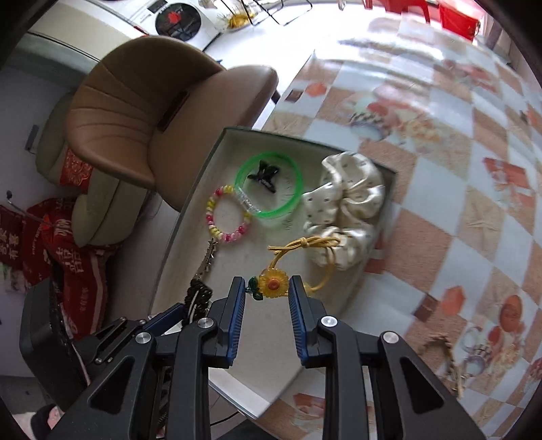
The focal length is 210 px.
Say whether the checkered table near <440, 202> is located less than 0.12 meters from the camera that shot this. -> no
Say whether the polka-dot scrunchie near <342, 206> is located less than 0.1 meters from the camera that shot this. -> no
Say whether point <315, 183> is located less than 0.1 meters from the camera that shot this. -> no
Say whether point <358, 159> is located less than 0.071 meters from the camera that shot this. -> no
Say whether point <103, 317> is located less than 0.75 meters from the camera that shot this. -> no
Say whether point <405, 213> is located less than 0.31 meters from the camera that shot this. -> yes
